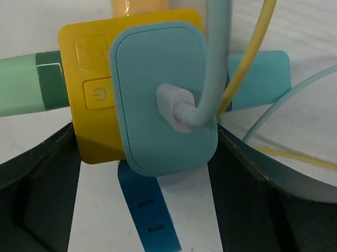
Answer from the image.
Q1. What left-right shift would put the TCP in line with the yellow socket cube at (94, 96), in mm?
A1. Left by 20 mm.

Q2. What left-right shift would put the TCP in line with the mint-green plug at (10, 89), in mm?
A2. Left by 60 mm.

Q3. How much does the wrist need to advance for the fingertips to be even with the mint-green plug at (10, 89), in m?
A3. 0.006 m.

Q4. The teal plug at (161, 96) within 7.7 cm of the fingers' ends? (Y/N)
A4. Y.

